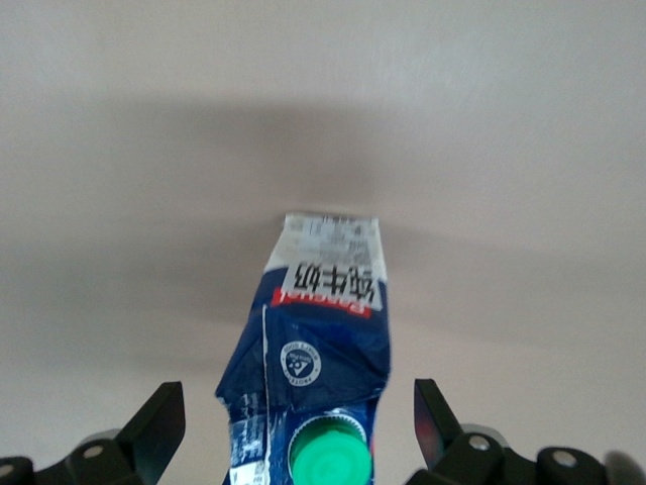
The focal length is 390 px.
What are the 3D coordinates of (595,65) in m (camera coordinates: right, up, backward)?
(0.187, 0.124, -0.269)

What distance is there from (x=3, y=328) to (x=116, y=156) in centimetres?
21.9

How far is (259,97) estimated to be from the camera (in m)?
0.288

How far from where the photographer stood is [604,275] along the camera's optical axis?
12.71 inches

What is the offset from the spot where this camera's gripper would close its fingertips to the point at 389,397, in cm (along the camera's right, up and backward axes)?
(7.3, -8.9, -21.4)

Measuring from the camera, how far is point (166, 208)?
322 mm

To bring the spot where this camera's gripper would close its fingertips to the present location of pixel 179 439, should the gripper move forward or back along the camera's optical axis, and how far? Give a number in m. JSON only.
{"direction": "back", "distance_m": 0.022}

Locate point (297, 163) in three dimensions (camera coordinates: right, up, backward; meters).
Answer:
(-0.022, 0.063, -0.304)

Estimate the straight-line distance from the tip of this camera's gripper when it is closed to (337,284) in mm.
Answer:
56

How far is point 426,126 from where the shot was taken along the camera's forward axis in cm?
28.9

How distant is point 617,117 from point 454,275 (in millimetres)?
164

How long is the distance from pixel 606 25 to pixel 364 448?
30.5 cm

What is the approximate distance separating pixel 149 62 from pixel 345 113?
148 mm

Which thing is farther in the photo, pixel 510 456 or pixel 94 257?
pixel 94 257

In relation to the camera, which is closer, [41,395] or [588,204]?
[588,204]

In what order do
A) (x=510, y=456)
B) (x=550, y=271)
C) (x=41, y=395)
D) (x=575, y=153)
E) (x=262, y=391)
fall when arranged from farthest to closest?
(x=41, y=395), (x=550, y=271), (x=575, y=153), (x=262, y=391), (x=510, y=456)

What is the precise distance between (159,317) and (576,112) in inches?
14.99

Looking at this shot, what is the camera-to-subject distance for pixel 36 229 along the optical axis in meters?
0.334

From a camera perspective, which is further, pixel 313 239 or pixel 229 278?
pixel 229 278

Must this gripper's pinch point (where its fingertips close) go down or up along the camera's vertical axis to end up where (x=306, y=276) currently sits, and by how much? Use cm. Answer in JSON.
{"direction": "up", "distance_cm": 4.3}

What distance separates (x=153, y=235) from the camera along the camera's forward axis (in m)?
0.331

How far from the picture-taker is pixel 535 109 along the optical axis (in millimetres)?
281

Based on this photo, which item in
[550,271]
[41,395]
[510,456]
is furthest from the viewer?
[41,395]

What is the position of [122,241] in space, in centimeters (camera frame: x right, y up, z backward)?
(-17.5, 0.2, -33.5)

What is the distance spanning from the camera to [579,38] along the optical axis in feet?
0.865

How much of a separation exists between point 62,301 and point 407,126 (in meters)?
0.343

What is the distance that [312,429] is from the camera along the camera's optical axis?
14.3 centimetres
